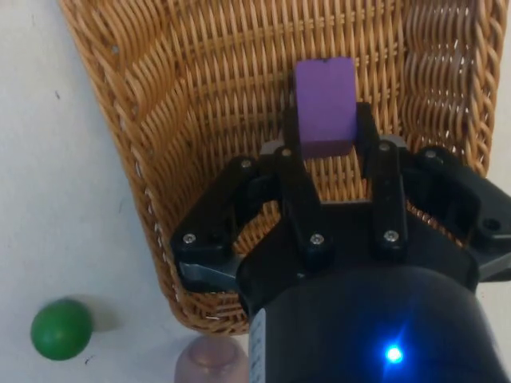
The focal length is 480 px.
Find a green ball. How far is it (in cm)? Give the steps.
Position in the image: (60, 329)
Endpoints: (34, 318), (88, 340)
Size in pixels = √((88 - 34)² + (340 - 318)²) = 58 px
True size ≈ 4.3 cm
Distance = focal length × true size / size in pixels = 480 × 4.3 / 58 = 35.6 cm
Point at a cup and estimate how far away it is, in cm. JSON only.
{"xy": [212, 361], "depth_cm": 41.9}
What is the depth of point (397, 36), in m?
0.28
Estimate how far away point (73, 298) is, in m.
0.39
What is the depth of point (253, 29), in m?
0.26
